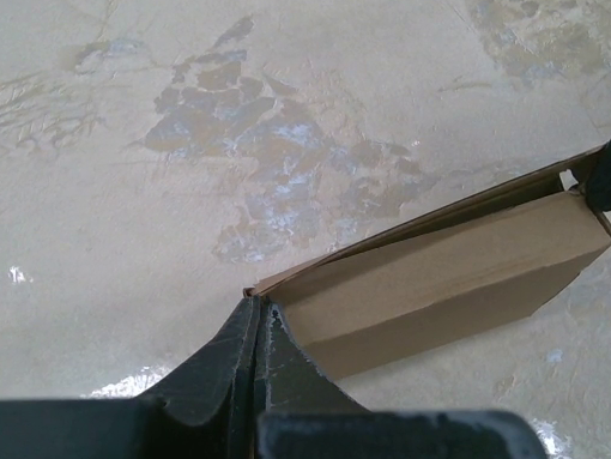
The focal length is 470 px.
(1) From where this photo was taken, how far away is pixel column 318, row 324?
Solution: 0.16 metres.
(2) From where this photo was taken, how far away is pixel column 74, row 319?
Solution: 0.23 metres.
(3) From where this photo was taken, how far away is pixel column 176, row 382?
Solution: 0.08 metres.
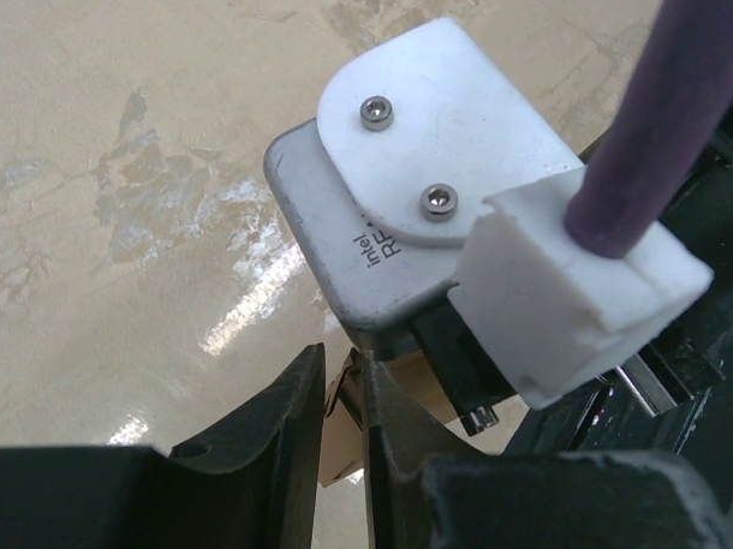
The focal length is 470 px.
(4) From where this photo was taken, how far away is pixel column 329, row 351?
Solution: 0.29 metres.
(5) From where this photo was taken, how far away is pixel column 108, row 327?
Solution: 0.27 metres.
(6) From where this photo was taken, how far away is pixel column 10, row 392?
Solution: 0.25 metres.
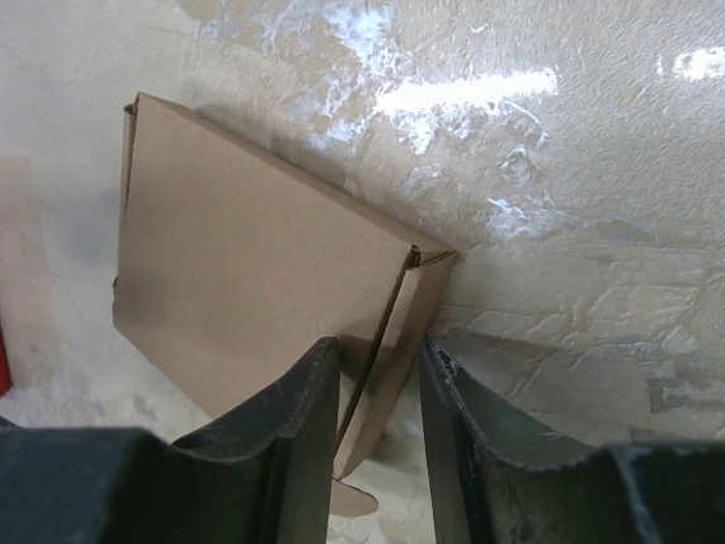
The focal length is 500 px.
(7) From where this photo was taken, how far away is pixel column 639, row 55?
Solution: 0.11 metres.
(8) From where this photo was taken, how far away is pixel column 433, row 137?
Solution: 0.15 metres.
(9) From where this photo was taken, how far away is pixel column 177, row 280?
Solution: 0.19 metres.
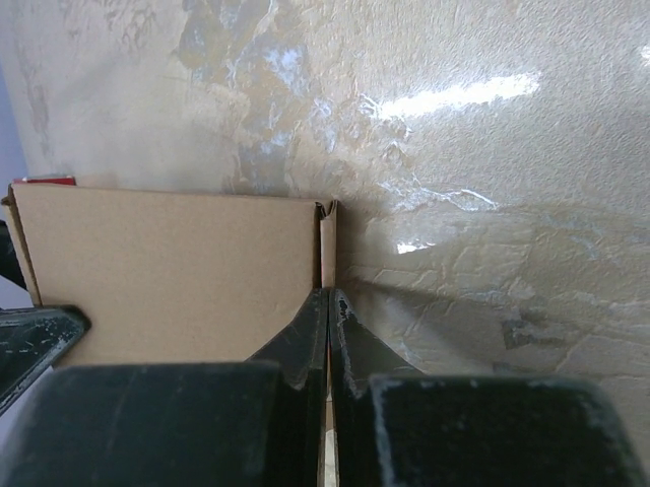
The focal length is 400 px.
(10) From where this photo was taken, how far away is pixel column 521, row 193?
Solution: 0.11 metres.
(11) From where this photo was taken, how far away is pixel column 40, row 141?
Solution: 0.47 metres.
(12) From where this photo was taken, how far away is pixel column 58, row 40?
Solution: 0.35 metres.
